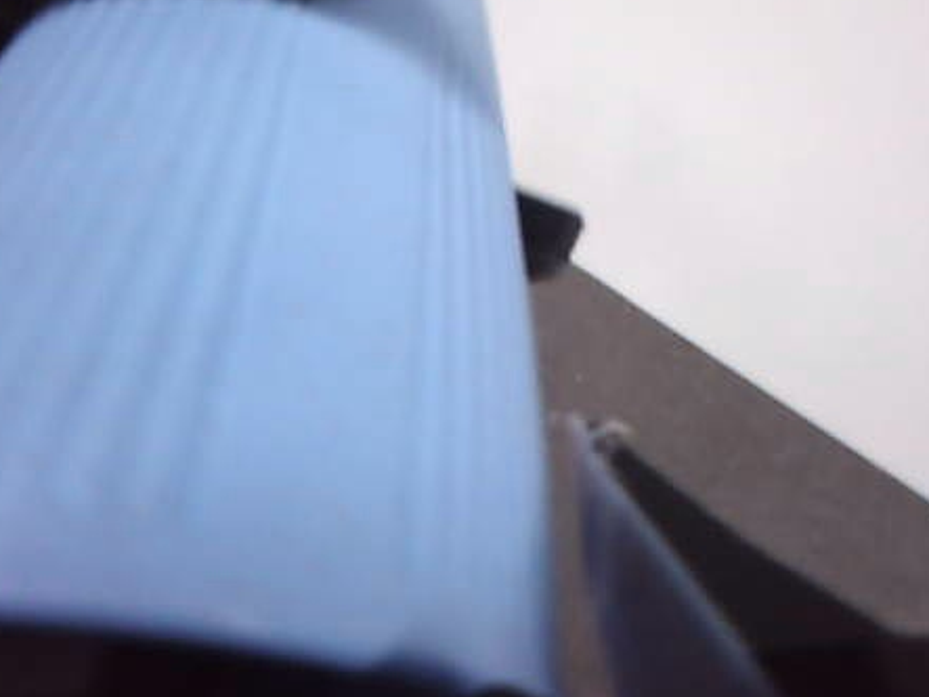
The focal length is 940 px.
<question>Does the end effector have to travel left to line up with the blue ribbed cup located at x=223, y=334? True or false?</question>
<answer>True</answer>
